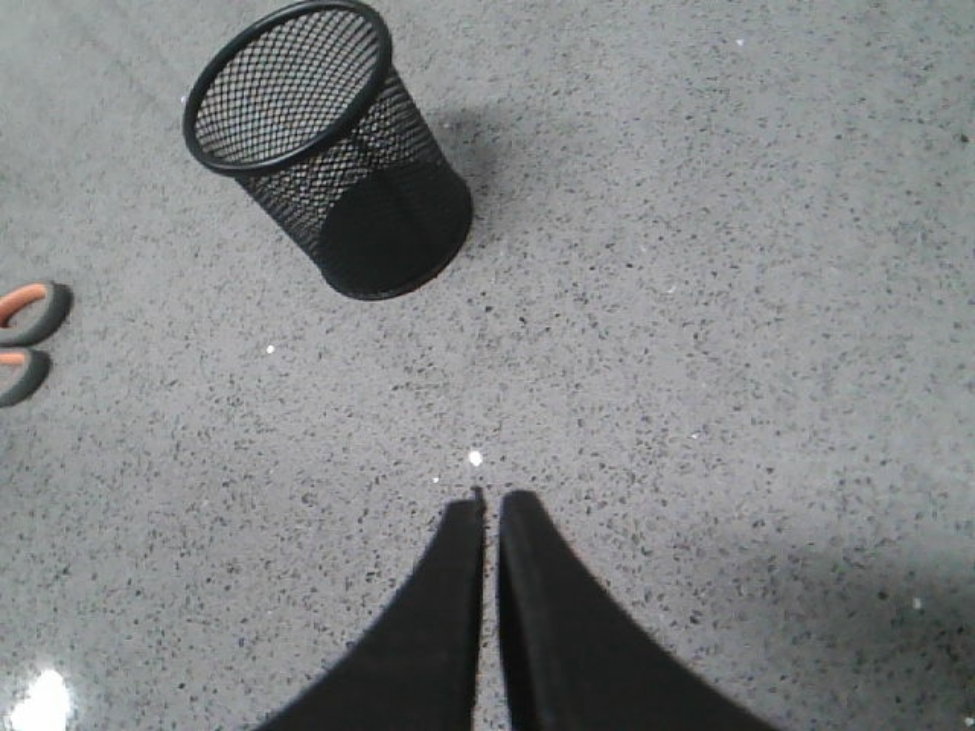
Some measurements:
Tell me the along-axis distance from the gripper's tips to the scissors @ 32,364. A rough figure will do. Reply in plain English. -> That'd be 27 centimeters.
Looking at the image, does the scissors @ 32,364 sit to the right of the end effector? True or false? -> false
